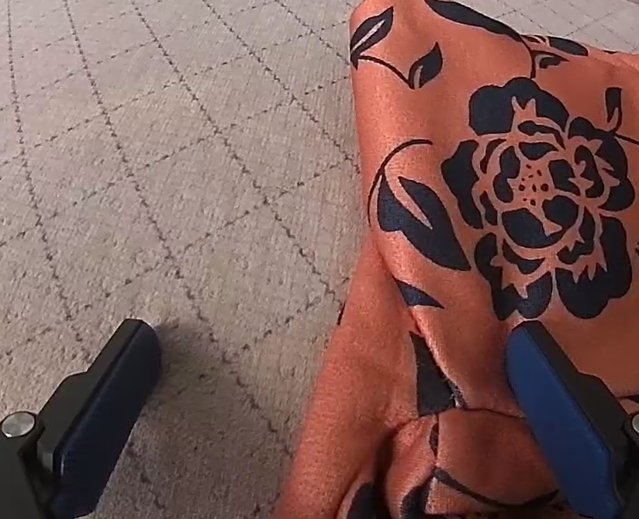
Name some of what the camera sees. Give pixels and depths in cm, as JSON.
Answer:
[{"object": "orange floral garment", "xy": [602, 252], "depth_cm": 11.7}, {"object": "quilted pink sofa seat", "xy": [36, 145], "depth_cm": 14.7}]

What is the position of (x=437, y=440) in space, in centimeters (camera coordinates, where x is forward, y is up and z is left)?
(8.8, -3.6, -2.3)

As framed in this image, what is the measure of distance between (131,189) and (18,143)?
5.6cm

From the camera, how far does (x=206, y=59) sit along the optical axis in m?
0.182

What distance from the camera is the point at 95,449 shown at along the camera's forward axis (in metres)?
0.077

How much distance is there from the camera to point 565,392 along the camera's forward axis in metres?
0.079

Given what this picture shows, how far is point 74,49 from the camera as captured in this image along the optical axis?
0.592 ft

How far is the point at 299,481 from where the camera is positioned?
0.089 meters

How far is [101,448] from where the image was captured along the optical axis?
0.080m

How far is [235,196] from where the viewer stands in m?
0.144

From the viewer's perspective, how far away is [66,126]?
0.504 feet

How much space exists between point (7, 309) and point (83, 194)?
4.5cm

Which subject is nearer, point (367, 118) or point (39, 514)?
point (39, 514)

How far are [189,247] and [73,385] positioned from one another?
58mm

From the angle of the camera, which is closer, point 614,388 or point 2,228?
point 614,388

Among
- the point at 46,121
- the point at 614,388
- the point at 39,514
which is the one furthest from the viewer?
the point at 46,121

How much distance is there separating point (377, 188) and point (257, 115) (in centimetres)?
6.6

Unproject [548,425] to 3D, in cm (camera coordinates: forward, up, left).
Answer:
(8.1, -3.3, -4.4)
